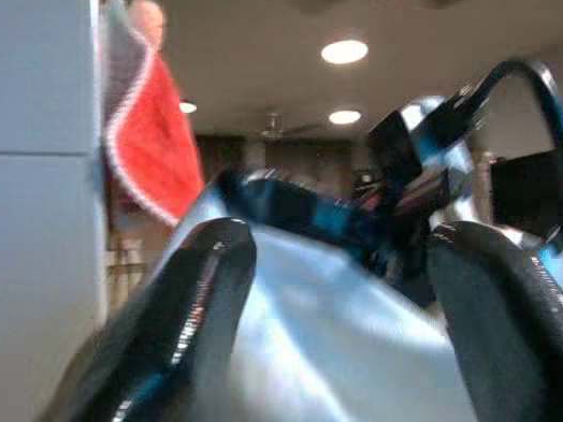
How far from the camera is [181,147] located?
0.458 metres

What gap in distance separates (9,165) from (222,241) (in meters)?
0.344

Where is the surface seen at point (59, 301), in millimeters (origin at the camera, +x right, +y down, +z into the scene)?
(-178, 73, 356)

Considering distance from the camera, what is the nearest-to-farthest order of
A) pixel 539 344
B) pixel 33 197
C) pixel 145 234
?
pixel 539 344 < pixel 33 197 < pixel 145 234

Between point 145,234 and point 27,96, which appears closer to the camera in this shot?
point 27,96

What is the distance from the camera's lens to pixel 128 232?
45.8 cm

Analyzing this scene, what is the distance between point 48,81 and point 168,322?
0.383m

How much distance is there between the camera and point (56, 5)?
380 mm

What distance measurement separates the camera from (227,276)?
7.7cm

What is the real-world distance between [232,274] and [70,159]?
344mm

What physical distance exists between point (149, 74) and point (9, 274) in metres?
0.223

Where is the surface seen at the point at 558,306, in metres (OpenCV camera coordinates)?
(0.041, 0.014, 0.062)

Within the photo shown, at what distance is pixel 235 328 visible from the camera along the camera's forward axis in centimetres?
8.6

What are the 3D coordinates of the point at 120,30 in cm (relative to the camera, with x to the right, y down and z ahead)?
(-16.6, -18.7, 45.0)

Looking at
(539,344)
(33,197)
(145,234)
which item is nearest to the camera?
(539,344)

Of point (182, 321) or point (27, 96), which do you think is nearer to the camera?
point (182, 321)

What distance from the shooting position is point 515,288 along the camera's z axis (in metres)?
0.067

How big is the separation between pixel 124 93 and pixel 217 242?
0.387m

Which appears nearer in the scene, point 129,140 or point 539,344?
point 539,344

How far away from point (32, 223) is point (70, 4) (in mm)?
195

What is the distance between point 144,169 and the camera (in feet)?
1.364

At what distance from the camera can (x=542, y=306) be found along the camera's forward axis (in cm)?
6.3

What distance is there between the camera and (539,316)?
0.061 meters
